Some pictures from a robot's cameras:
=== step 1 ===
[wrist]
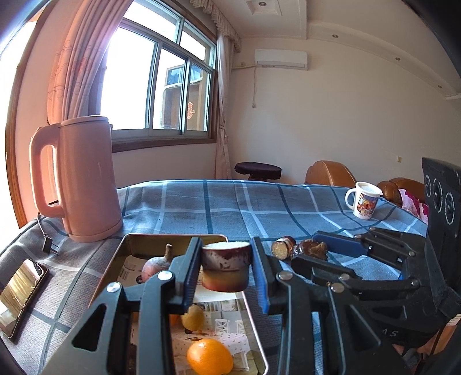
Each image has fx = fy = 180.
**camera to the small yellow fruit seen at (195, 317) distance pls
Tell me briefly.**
Close to 14.0 cm.

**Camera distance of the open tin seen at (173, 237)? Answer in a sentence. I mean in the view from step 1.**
It's about 23.8 cm away.

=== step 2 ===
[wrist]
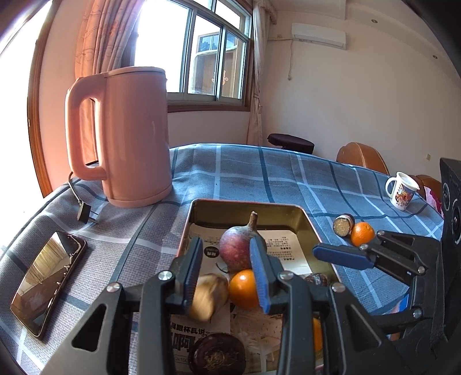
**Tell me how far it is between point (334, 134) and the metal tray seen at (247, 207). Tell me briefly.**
Looks like 251.5 cm.

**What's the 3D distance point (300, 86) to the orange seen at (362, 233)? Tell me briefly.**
Somewhere around 253.9 cm.

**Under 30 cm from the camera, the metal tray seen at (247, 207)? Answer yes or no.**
yes

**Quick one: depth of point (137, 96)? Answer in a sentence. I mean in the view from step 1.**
It's roughly 112.9 cm from the lens.

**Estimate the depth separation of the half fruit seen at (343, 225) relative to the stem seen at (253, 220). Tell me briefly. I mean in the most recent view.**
Roughly 5.4 cm farther from the camera.

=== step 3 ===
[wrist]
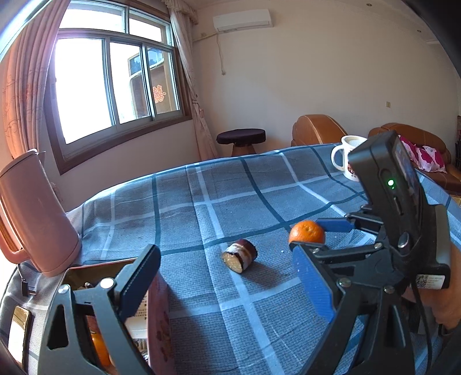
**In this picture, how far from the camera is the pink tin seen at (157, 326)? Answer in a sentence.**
It's 11.9 cm away.

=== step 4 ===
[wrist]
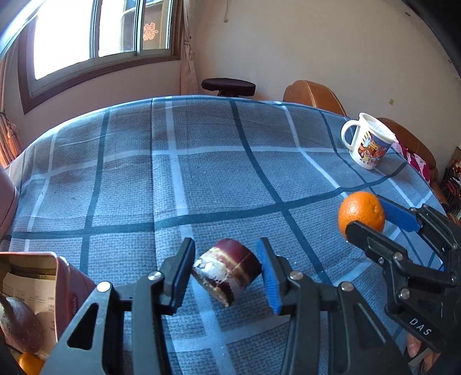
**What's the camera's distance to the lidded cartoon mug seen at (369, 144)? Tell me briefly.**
Approximately 24.9 cm.

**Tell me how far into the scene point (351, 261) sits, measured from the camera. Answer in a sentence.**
The depth is 14.0 cm.

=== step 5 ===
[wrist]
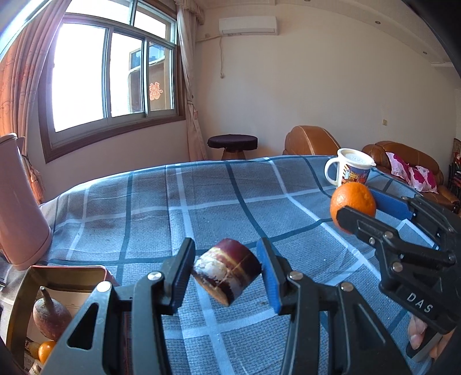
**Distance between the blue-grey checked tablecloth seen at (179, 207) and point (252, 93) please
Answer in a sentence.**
I get 231.9 cm.

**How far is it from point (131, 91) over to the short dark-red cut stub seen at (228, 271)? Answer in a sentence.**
That's roughly 181.7 cm.

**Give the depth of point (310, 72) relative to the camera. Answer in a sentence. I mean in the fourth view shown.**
I'd estimate 162.5 cm.

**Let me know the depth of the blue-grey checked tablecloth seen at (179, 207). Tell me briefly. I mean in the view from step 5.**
29.9 cm.

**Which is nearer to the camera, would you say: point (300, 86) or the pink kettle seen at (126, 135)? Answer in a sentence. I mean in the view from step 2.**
It's the pink kettle seen at (126, 135).

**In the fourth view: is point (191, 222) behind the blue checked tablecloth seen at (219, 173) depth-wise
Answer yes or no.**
no

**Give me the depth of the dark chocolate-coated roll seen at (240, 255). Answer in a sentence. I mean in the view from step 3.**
It's about 19.3 cm away.

